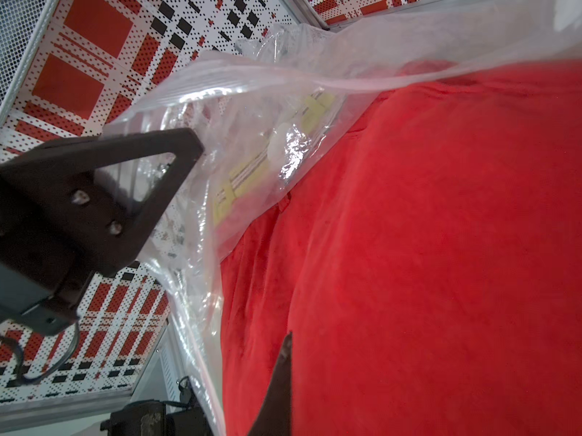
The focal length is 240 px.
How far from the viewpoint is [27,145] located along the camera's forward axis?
0.448 m

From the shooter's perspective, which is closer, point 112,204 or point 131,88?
point 112,204

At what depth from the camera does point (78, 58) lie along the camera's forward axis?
0.439 metres

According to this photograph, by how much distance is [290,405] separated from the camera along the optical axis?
6.5 centimetres

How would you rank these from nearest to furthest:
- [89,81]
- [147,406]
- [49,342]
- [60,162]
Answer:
[60,162], [147,406], [89,81], [49,342]

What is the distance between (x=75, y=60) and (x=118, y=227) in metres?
0.473

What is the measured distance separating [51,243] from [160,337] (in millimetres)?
694

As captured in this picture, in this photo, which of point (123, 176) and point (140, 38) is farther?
point (140, 38)

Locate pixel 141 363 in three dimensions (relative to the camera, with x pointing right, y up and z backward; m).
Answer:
(-0.400, -0.368, -0.701)

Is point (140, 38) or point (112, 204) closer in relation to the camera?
point (112, 204)

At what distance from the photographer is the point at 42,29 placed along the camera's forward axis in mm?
382

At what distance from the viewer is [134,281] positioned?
24.28 inches

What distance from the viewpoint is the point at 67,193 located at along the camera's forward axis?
5.01 inches

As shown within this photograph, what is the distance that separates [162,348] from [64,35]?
64.0 centimetres

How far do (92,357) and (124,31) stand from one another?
66.7 cm

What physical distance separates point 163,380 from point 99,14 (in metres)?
0.709

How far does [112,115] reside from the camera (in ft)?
1.609

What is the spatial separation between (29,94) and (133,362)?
23.71 inches

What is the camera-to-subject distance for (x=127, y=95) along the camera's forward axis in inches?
19.34

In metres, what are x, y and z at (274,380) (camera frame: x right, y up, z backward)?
(-0.005, -0.044, -0.073)

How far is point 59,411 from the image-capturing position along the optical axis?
0.601m

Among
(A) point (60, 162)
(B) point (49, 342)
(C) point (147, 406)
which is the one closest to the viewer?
(A) point (60, 162)

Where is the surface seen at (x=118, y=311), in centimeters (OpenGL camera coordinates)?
(-40.9, -20.8, -62.0)
